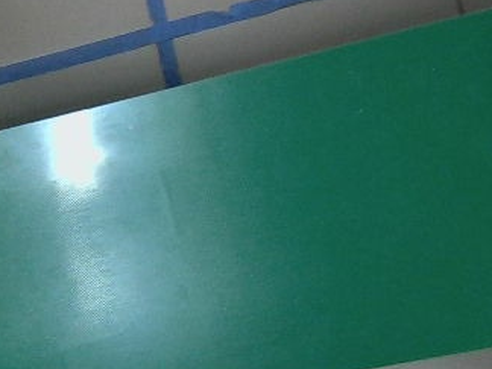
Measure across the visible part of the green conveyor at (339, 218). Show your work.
True span ≈ 13.0 cm
Edges: (310, 56), (366, 367)
Span in pixels = √((366 − 310)² + (367 − 56)²) = 316 px
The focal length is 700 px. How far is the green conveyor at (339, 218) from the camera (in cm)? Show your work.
Depth = focal length × true span / span in pixels = 700 × 13.0 / 316 = 28.8 cm
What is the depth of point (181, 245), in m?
0.302
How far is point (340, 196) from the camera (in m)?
0.289
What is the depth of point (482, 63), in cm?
27.8
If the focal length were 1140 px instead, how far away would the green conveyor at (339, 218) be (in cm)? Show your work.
Depth = focal length × true span / span in pixels = 1140 × 13.0 / 316 = 46.9 cm
